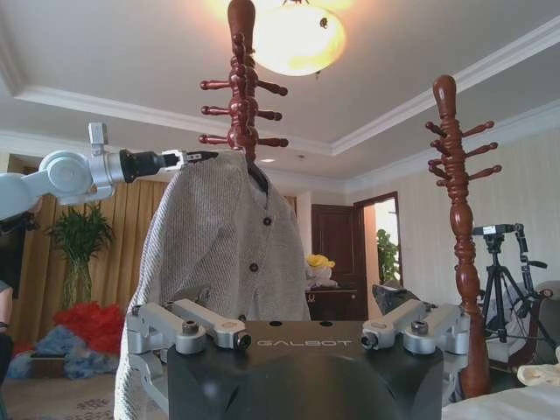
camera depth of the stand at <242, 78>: 3 feet
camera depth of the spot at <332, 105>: 11 feet
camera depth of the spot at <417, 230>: 15 feet
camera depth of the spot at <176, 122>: 12 feet
